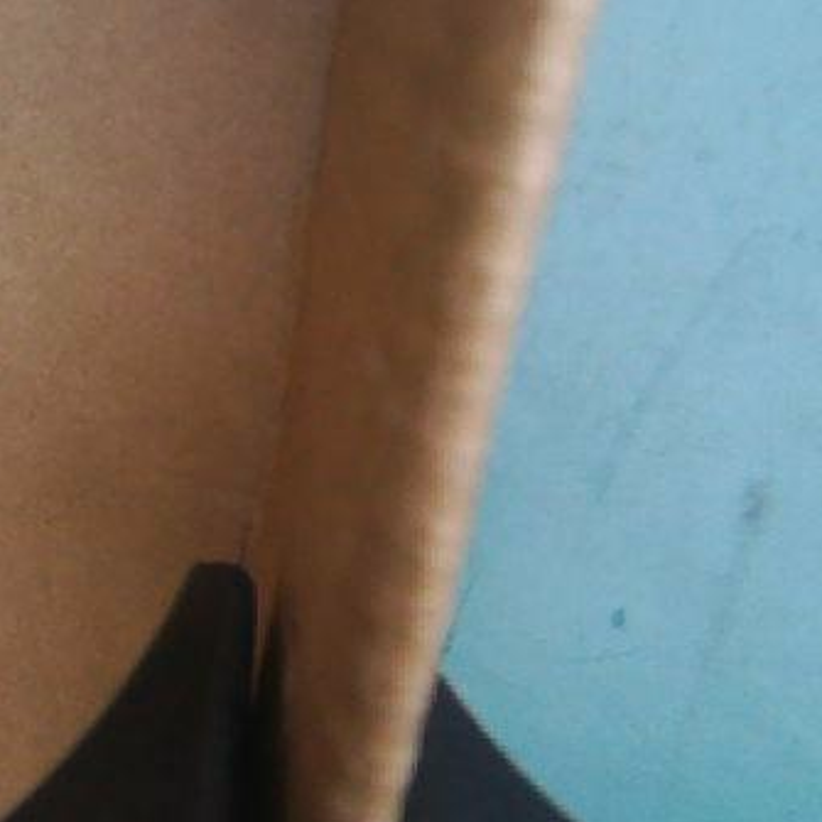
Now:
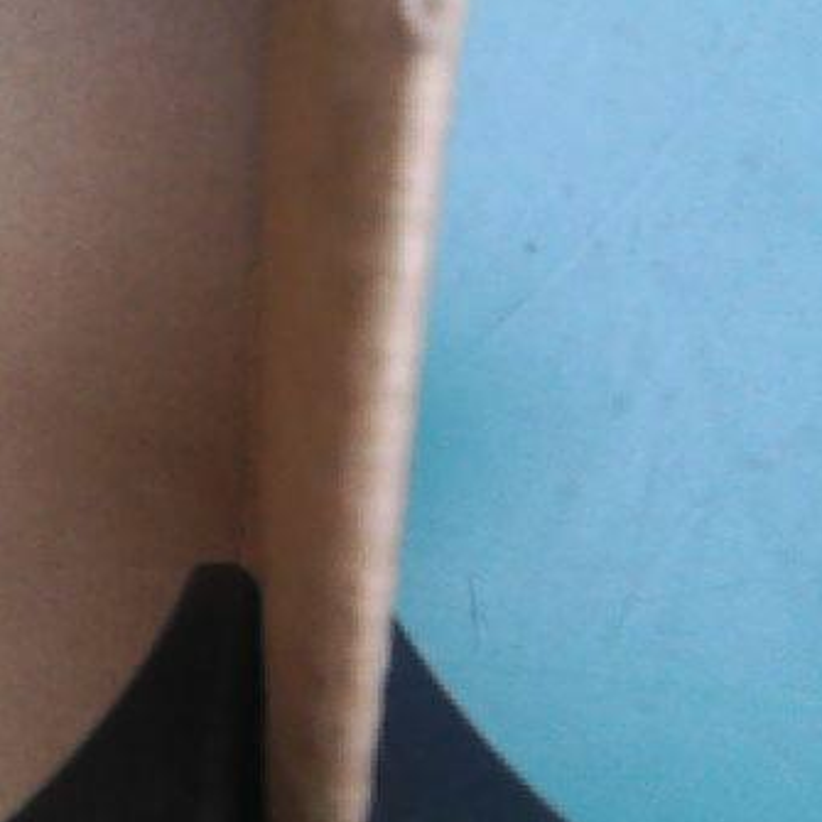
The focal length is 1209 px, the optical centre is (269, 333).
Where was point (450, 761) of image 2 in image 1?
on the gripper
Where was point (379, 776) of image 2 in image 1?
on the gripper
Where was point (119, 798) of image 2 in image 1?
on the gripper
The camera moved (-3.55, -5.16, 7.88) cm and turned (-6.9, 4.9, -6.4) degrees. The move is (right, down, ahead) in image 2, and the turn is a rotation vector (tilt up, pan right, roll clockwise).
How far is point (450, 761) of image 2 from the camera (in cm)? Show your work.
Match in image 1: it moves with the camera, so can't triangulate
Depth by eye ≈ 8.3 cm
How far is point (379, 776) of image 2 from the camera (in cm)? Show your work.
Match in image 1: it moves with the camera, so can't triangulate
Depth by eye ≈ 8.1 cm
